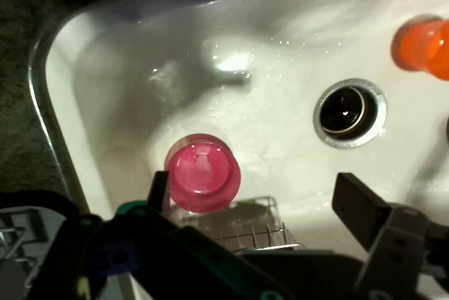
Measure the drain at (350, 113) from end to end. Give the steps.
Actual size ≈ 11.1 cm
Endpoints: (314, 113), (386, 113)
Size in the image = 386 - 314 = 72 px
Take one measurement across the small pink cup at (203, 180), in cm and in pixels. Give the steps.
Actual size ≈ 13.3 cm
Endpoints: (195, 134), (210, 211)
Size in the image = sqrt((210 - 195)^2 + (211 - 134)^2) = 78 px
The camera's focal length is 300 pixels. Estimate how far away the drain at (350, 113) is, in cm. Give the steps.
Distance = focal length * actual size / size in the image = 300 * 11.1 / 72 = 46.2 cm
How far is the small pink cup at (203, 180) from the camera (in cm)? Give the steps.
Distance = focal length * actual size / size in the image = 300 * 13.3 / 78 = 51.2 cm
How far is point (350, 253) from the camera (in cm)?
48.7
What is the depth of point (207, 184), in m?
0.521
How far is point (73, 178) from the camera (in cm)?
32.6
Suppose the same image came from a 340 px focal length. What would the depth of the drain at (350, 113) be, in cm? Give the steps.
Distance = focal length * actual size / size in the image = 340 * 11.1 / 72 = 52.4 cm
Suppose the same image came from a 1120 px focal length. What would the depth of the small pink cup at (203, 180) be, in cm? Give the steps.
Distance = focal length * actual size / size in the image = 1120 * 13.3 / 78 = 191.0 cm
